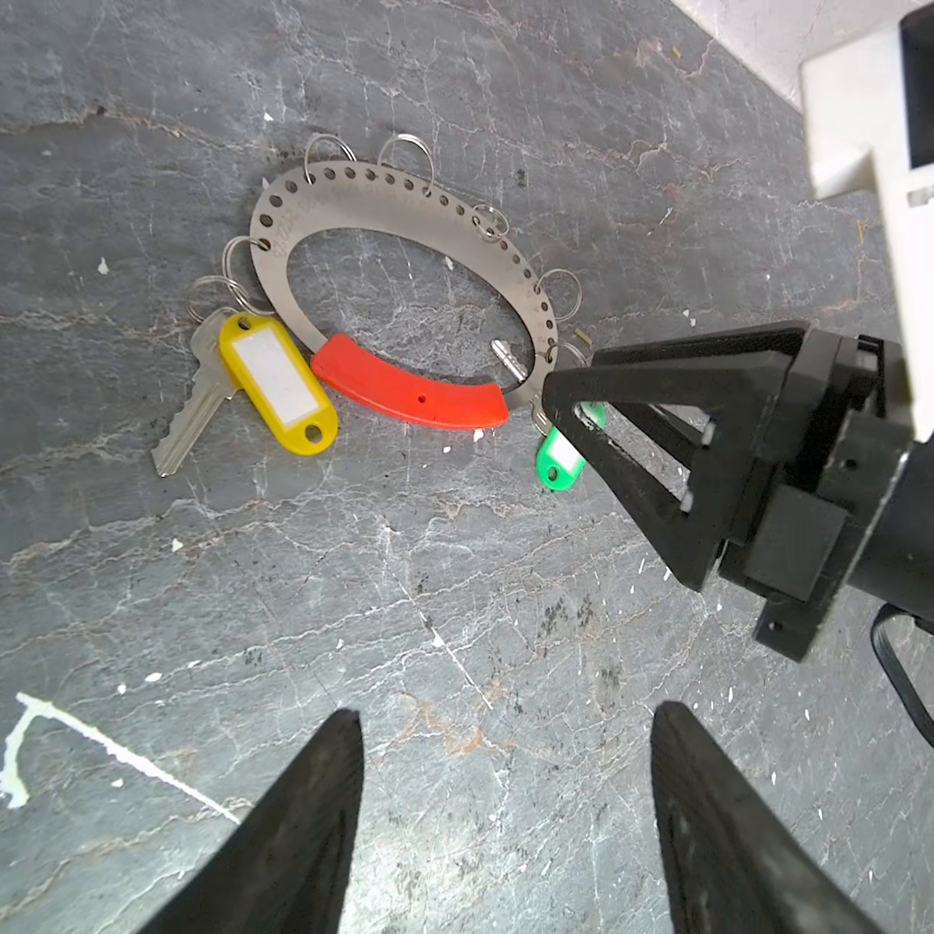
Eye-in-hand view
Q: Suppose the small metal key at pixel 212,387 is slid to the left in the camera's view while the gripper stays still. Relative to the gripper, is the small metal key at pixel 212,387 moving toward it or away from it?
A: away from it
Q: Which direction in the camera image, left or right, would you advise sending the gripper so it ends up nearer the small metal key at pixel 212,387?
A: left
